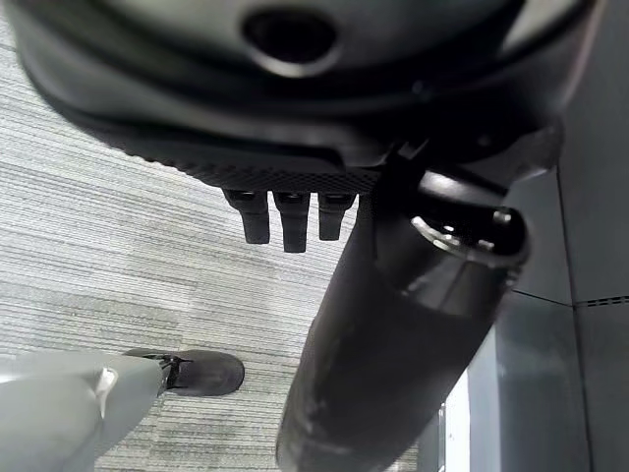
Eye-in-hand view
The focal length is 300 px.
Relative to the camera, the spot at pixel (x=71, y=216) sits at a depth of 20.0 inches.
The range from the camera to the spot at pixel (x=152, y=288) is 20.7 inches.
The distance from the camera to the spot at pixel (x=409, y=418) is 3.0 inches.
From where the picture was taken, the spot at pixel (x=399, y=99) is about 2.0 inches away.
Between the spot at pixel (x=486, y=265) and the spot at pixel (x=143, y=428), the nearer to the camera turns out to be the spot at pixel (x=486, y=265).
